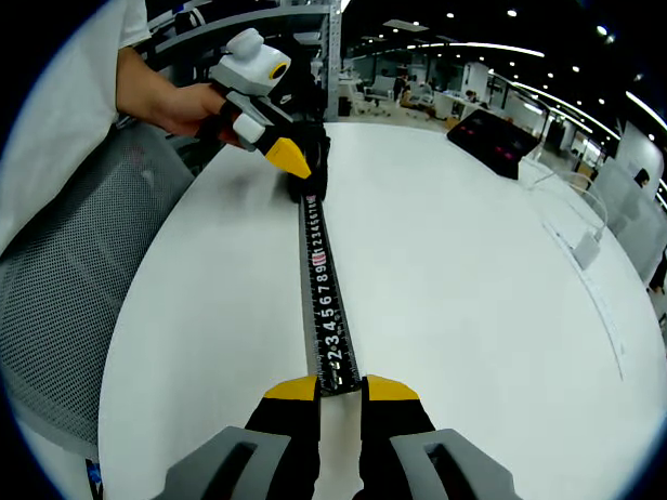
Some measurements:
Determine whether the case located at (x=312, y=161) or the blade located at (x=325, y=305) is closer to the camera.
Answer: I'd say the blade.
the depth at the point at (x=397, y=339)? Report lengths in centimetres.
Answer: It's about 15cm away.
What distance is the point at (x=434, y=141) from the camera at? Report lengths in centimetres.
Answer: Approximately 51cm.
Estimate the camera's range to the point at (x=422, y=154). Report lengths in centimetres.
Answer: Roughly 42cm.
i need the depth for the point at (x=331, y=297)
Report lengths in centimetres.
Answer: 16cm.
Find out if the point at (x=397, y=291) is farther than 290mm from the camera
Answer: no
